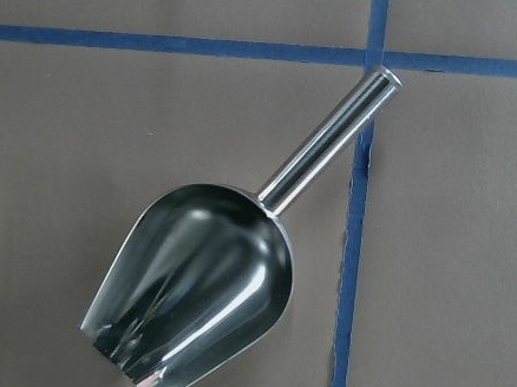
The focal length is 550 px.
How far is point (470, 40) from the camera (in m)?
0.324
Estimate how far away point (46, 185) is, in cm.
35.4
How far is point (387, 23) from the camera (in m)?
0.328
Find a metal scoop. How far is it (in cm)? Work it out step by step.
Position in the image: (197, 282)
Edge pixels: (113, 363), (397, 79)
Size in pixels = √((397 - 113)² + (363 - 79)²) = 402 px
Actual size ≈ 23.4 cm
Distance from the camera = focal length · actual size / size in pixels = 550 · 23.4 / 402 = 32.0 cm
